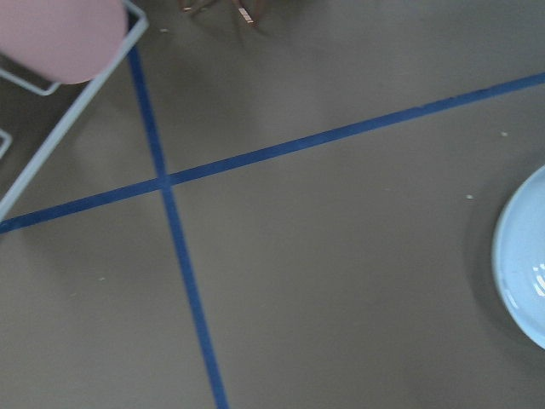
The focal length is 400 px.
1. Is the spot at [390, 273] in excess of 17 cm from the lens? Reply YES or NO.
YES
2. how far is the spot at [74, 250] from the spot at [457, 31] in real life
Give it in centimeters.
approx. 38.2 cm
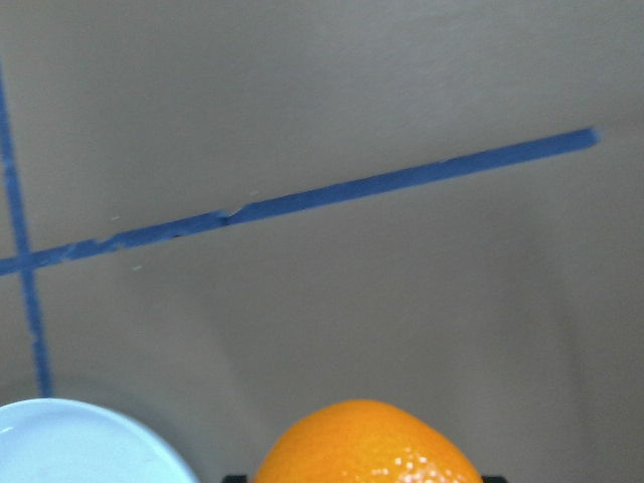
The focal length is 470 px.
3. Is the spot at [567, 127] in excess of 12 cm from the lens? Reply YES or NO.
YES
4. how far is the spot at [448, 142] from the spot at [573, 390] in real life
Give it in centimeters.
approx. 14.0 cm
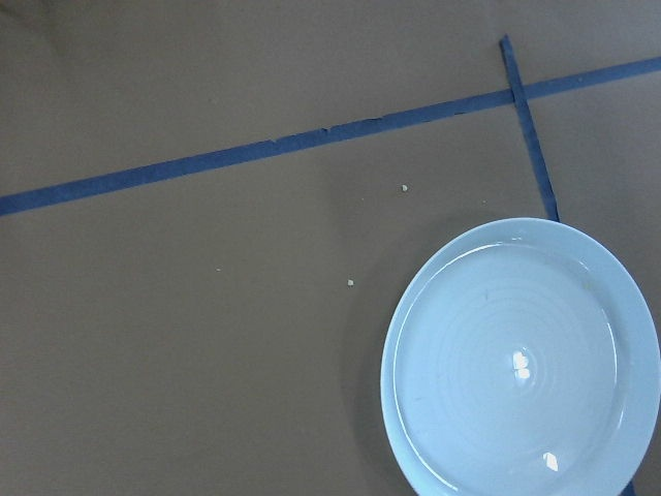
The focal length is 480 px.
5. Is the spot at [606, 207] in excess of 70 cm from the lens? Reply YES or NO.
NO
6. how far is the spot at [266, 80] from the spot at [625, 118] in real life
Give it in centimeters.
approx. 23.0 cm
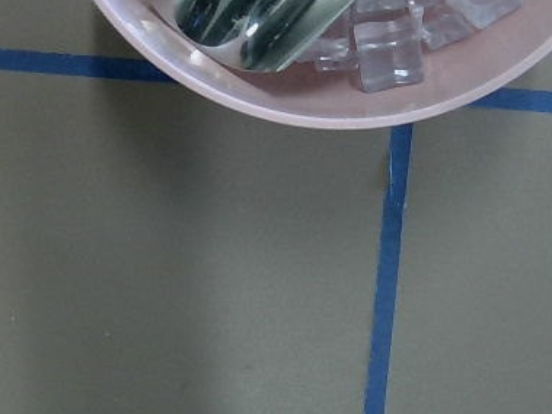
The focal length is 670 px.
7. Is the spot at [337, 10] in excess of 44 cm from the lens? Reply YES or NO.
NO
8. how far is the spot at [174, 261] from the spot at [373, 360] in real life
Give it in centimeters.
approx. 10.8 cm
